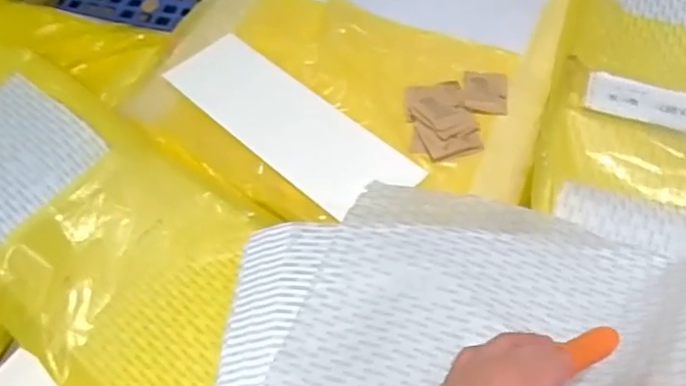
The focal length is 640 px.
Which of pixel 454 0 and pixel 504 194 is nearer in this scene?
pixel 504 194

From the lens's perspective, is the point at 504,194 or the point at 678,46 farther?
the point at 678,46

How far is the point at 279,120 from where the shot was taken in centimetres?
73.9

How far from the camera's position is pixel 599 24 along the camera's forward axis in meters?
0.785

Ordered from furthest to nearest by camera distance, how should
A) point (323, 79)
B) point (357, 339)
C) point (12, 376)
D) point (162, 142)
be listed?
point (323, 79) > point (162, 142) > point (12, 376) > point (357, 339)

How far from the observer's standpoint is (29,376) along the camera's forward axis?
0.629m

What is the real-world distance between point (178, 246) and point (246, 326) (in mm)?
132

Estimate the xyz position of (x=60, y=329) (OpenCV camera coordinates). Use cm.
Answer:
(-26.8, 13.0, 60.8)

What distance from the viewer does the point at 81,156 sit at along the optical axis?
69.7cm

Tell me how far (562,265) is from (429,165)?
0.185 meters

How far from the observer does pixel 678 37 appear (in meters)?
0.793

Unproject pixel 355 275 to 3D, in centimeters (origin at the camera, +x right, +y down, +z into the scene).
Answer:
(1.1, 7.6, 58.5)

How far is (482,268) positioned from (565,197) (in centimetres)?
14.4

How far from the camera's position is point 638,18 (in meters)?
0.806

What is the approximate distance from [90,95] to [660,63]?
0.676 meters

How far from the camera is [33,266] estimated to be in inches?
24.65

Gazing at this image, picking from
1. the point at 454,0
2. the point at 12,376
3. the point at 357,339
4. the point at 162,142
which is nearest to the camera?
the point at 357,339

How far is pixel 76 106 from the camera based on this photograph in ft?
2.398

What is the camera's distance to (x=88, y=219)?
0.655m

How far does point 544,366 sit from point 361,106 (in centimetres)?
44.9

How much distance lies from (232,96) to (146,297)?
26.3cm

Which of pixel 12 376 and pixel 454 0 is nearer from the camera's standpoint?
pixel 12 376

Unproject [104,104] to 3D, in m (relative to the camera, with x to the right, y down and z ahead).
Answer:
(-0.277, -0.103, 0.746)
